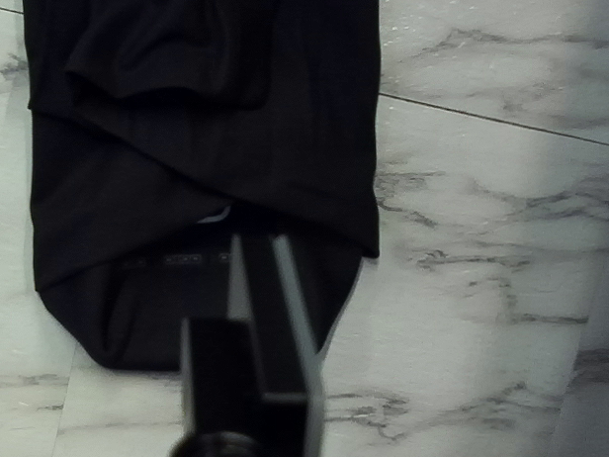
depth reading for the spot at pixel <356, 196> (mm): 571
the t-shirt seen at <203, 15> z distance from camera (mm): 506
straight-line distance the t-shirt seen at <203, 15> to the spot at pixel <17, 290> (mm): 176
